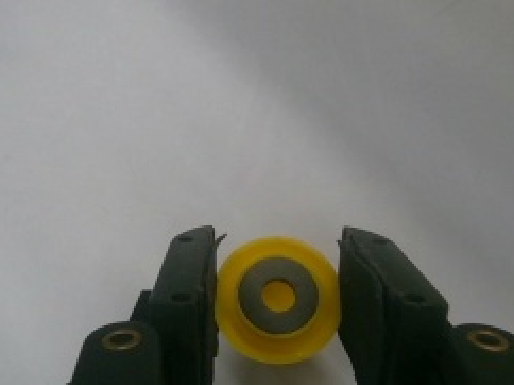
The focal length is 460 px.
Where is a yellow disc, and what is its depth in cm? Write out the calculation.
Position in the image: (277, 311)
Edge pixels: (278, 237), (278, 362)
Span in pixels = 362 − 237 = 125 px
Real span ≈ 2.4 cm
Depth = focal length × real span ÷ span in pixels = 460 × 2.4 ÷ 125 = 8.8 cm
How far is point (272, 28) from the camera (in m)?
0.181
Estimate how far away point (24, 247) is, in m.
0.139
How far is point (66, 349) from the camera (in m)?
0.125
